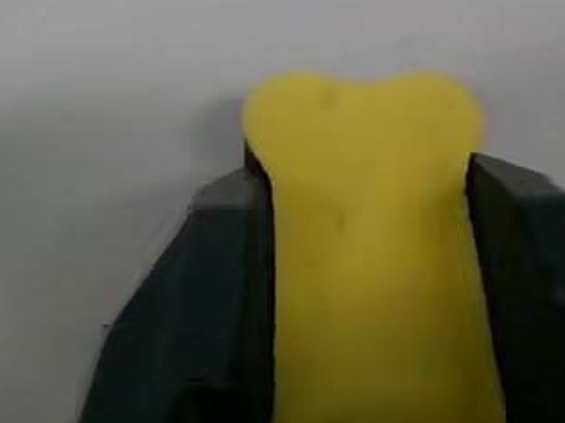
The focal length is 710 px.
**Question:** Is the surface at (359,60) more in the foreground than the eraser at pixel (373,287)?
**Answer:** no

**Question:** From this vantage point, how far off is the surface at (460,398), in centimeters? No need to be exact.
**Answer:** I'd estimate 8 cm.

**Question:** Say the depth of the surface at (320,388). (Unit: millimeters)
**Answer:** Maybe 87 mm.

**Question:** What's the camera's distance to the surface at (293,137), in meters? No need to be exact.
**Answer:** Around 0.10 m.

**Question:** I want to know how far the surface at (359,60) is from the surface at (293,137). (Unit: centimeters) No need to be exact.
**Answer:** 3 cm

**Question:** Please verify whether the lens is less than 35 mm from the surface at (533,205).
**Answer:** no

